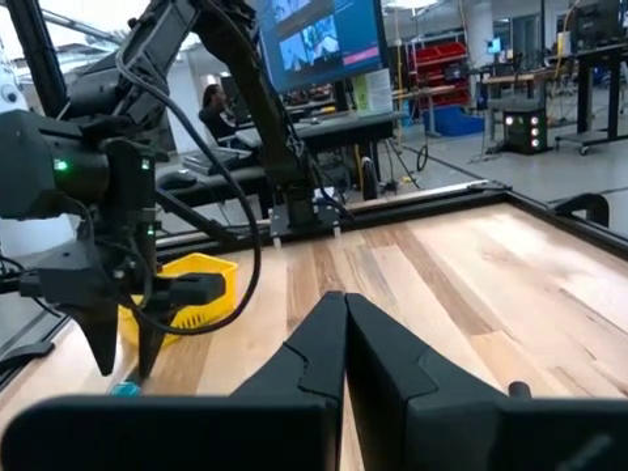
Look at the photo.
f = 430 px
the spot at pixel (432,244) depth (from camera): 647 mm
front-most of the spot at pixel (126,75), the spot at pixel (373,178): the spot at pixel (126,75)
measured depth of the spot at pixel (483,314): 444 mm
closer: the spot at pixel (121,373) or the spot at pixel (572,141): the spot at pixel (121,373)
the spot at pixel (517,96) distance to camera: 4761 mm
